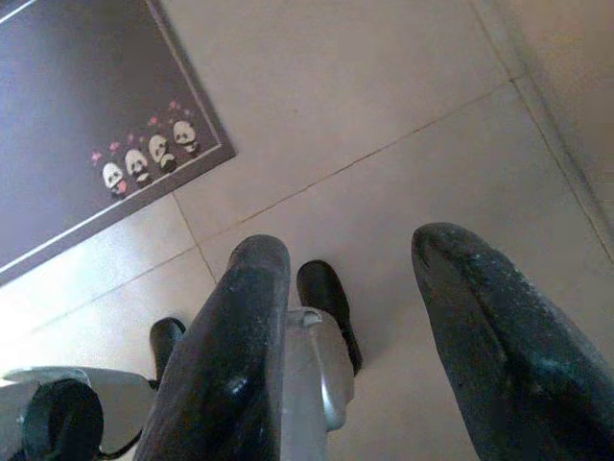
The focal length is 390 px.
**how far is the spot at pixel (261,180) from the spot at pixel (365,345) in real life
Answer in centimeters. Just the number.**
31.7

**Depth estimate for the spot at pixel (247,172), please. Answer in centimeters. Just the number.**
64.9

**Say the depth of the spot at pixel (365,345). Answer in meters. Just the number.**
0.621

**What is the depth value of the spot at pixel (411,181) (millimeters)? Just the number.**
621

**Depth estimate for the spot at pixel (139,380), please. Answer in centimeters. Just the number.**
40.7

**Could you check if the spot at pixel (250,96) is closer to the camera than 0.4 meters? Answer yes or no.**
No

